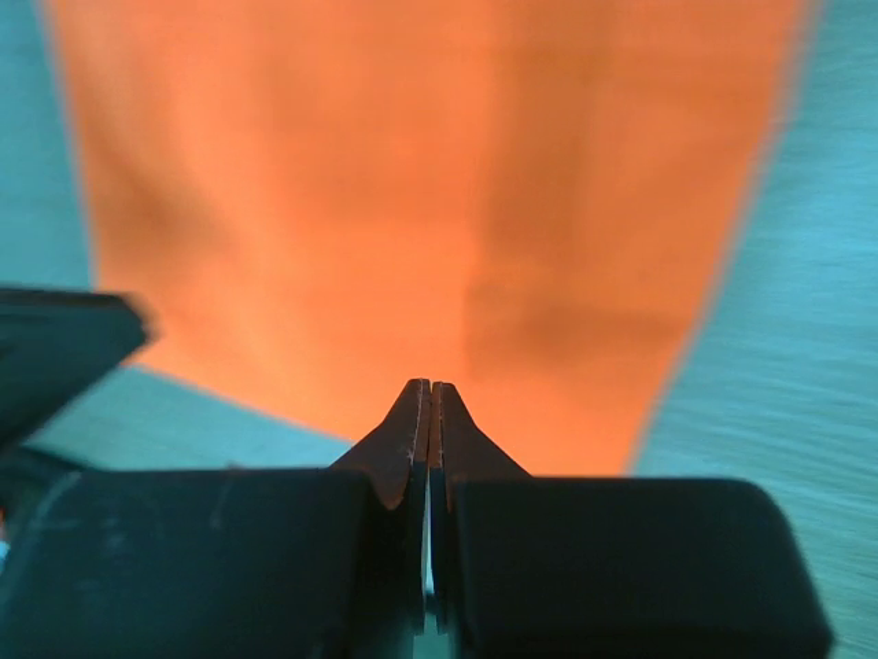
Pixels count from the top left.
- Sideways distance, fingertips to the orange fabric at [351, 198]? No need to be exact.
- 3 centimetres left to line up with the orange fabric at [351, 198].
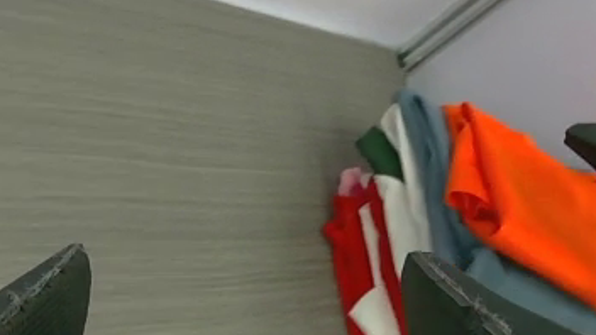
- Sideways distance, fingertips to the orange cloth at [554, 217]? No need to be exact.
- 23 centimetres right to line up with the orange cloth at [554, 217].
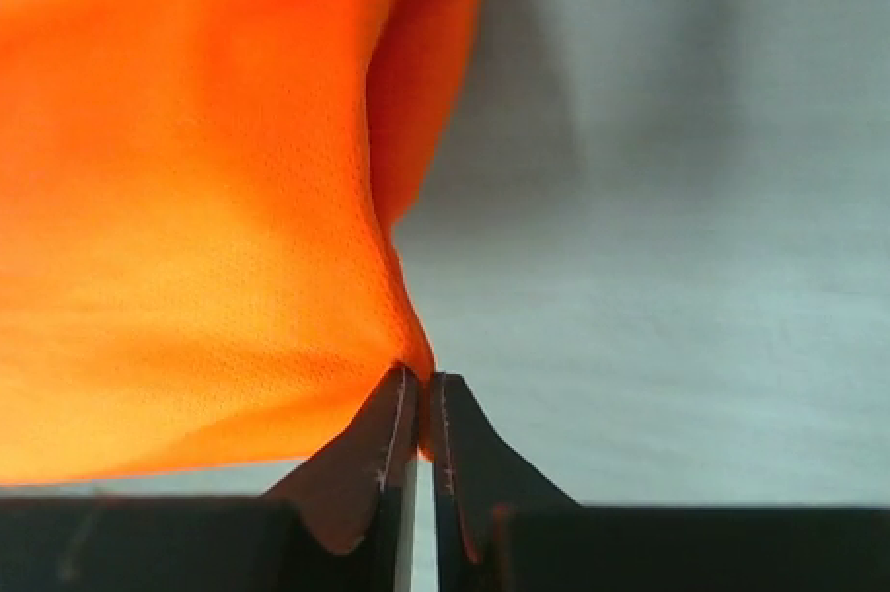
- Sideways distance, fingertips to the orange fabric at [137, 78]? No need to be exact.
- 7 centimetres left to line up with the orange fabric at [137, 78].
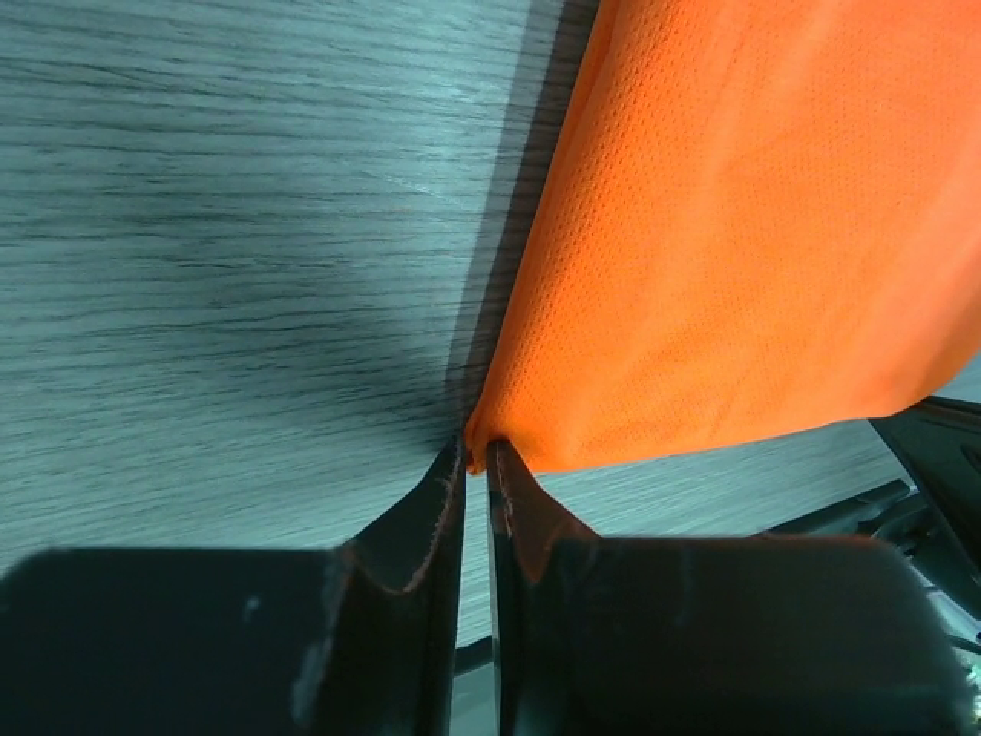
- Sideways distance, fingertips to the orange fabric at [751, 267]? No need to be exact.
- 7 centimetres right to line up with the orange fabric at [751, 267].
